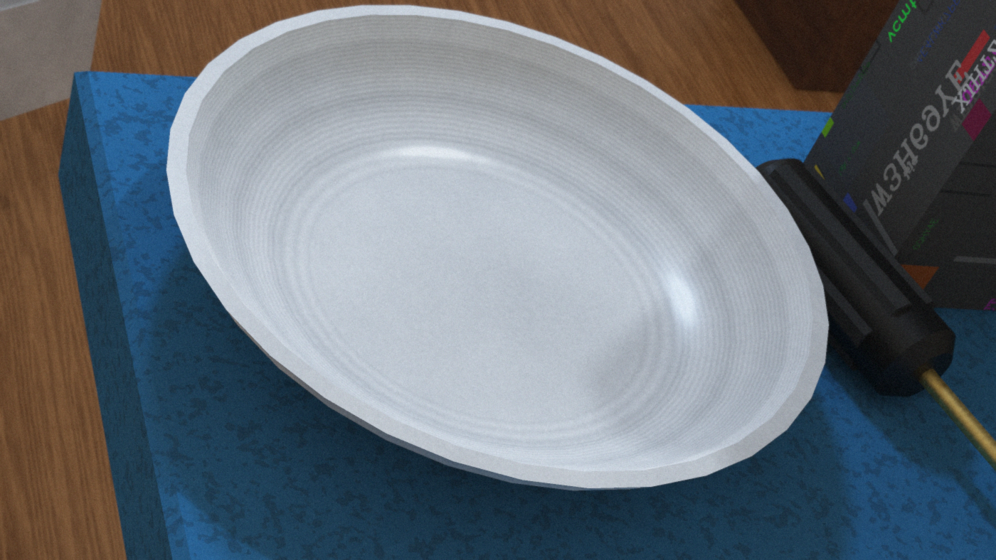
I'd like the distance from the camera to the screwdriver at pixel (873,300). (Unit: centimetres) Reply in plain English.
The estimated depth of the screwdriver at pixel (873,300) from the camera is 27.3 centimetres.
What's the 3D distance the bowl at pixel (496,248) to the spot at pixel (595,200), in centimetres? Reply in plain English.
Taking depth into account, the bowl at pixel (496,248) and the spot at pixel (595,200) are 2.7 centimetres apart.
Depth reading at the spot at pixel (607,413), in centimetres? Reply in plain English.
The estimated depth of the spot at pixel (607,413) from the camera is 24.6 centimetres.
